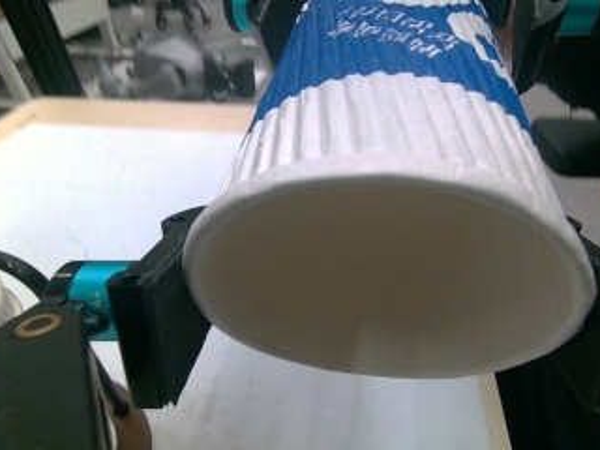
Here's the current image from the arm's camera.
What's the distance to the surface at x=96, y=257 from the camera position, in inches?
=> 13.7 in
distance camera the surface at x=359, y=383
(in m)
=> 0.252 m
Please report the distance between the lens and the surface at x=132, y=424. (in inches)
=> 9.0 in
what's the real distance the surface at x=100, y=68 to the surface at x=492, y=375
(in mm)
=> 2327 mm
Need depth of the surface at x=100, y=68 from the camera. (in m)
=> 2.094 m
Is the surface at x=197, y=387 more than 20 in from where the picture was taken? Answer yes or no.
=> No
